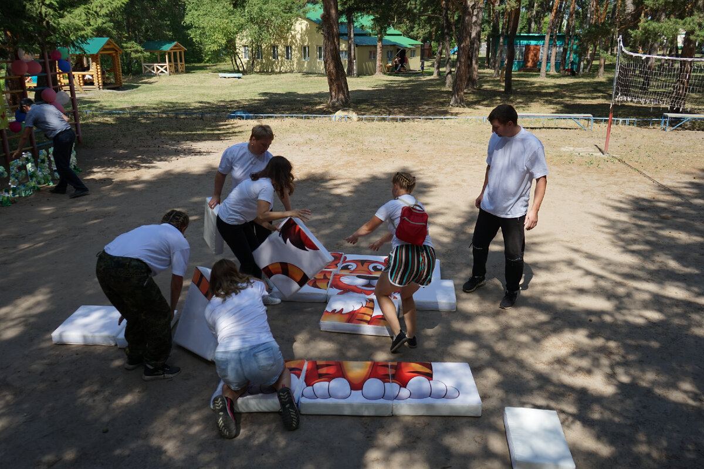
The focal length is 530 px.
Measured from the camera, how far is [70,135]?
9445 millimetres

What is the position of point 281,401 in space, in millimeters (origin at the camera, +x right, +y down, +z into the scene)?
(-503, 1201, 3807)

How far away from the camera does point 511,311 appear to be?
5.58 m

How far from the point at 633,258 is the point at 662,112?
17927 millimetres

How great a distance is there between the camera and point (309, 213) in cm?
514

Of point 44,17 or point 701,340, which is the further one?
point 44,17

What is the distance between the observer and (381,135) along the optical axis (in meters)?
16.0

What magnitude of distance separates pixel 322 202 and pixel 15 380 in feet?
18.3

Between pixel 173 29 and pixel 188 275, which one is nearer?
pixel 188 275

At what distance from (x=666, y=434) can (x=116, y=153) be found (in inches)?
508

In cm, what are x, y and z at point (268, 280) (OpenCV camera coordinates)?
(-91, 50, 576)

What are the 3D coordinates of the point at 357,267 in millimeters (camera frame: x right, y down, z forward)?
(67, 391, 6379)

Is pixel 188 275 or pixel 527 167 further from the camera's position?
pixel 188 275

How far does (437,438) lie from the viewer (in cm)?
373

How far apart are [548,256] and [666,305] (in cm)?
159

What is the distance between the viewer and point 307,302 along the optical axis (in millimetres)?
5754

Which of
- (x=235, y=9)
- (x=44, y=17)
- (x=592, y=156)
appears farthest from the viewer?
(x=235, y=9)

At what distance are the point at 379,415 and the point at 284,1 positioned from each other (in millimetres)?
46956

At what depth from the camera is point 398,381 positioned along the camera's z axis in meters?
4.17

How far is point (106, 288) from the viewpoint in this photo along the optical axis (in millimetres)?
4008

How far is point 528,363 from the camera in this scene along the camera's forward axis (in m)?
4.64

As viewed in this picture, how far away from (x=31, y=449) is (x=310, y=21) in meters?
48.2

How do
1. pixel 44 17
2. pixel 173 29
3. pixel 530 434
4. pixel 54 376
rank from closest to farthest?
pixel 530 434
pixel 54 376
pixel 44 17
pixel 173 29
